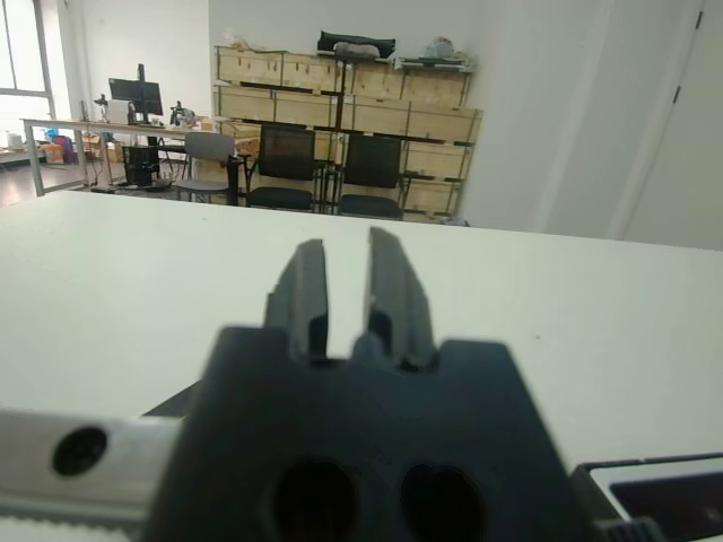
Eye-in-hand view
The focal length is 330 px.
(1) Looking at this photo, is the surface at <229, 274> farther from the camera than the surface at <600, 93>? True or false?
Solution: false
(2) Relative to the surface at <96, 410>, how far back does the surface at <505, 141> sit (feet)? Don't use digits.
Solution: seven feet
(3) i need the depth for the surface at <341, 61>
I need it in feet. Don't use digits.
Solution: eight feet
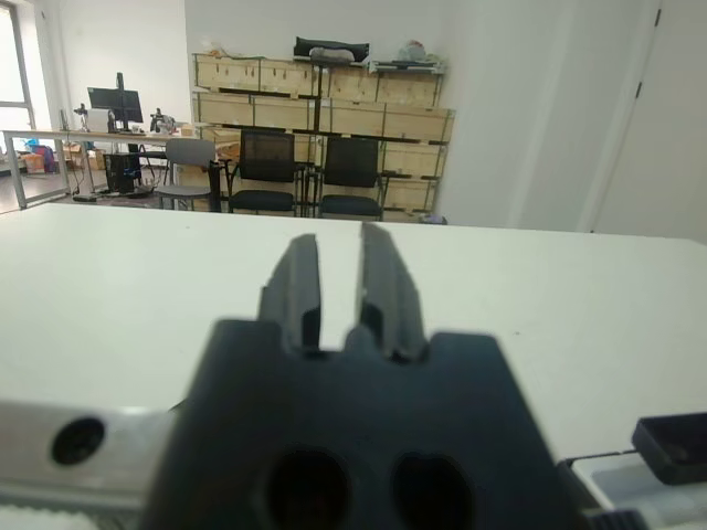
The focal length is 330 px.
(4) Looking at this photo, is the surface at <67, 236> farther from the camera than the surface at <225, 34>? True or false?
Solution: false
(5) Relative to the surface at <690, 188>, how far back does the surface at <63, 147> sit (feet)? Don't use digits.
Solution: four feet
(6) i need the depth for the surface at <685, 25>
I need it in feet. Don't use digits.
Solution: six feet
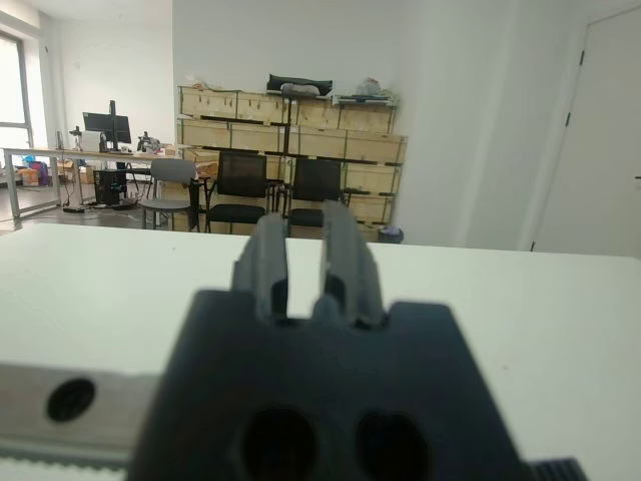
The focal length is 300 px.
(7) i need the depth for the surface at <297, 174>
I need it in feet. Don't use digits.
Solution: eight feet
